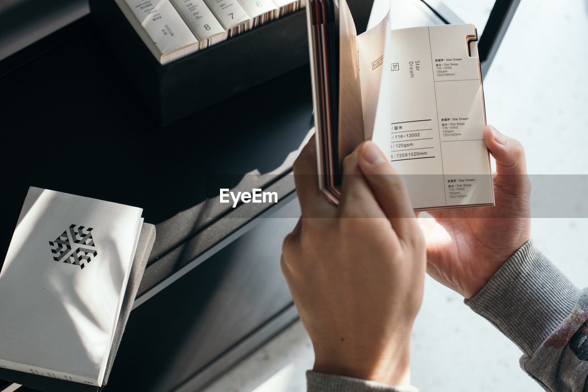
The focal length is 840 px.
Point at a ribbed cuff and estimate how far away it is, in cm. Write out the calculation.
Position in the image: (527, 299)
Endpoints: (494, 324), (558, 270)
Size in pixels = sqrt((558 - 494)**2 + (324 - 270)**2) = 84 px
Actual size ~ 6.3 cm
Depth = focal length * actual size / size in pixels = 840 * 6.3 / 84 = 63.0 cm
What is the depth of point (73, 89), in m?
0.675
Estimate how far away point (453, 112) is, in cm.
54.3
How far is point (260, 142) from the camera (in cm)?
67.7
